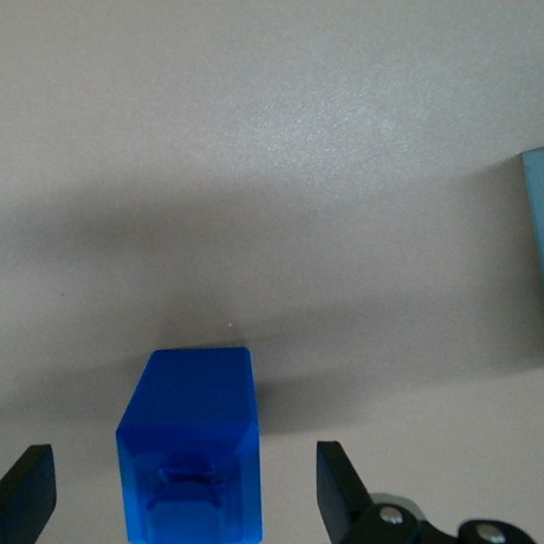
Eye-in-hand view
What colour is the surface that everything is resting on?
The surface is a plain light grey.
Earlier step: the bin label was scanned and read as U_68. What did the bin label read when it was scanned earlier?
It read U_68.
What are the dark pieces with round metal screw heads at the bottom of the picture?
They look like part of the gripper's own fingers.
Fingertips: closer than 0.025 meters to the blue block at column 189, row 455? Answer yes or no.
Yes.
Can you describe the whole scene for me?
A bright blue, box-like object sits on a plain grey surface between two black gripper fingers at the bottom of the view. Part of a lighter blue object shows at the right edge, and soft shadows stretch across the surface.
